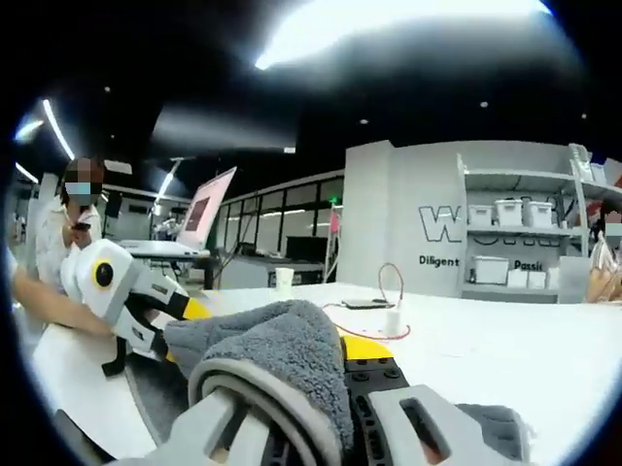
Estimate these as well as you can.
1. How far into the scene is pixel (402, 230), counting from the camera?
2.56m
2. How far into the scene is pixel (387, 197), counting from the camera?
2.52m
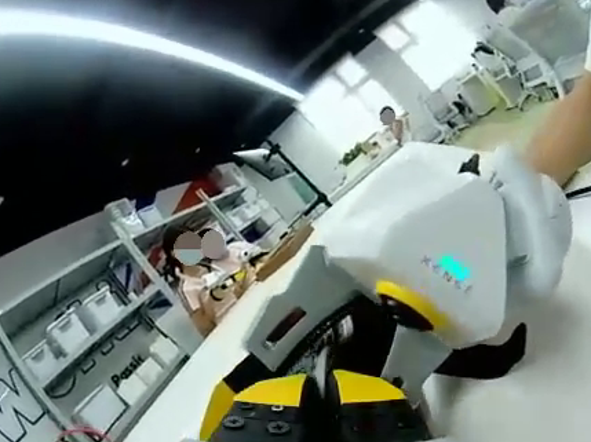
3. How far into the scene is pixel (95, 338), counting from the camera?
1.57m
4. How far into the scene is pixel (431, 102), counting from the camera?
4.71m
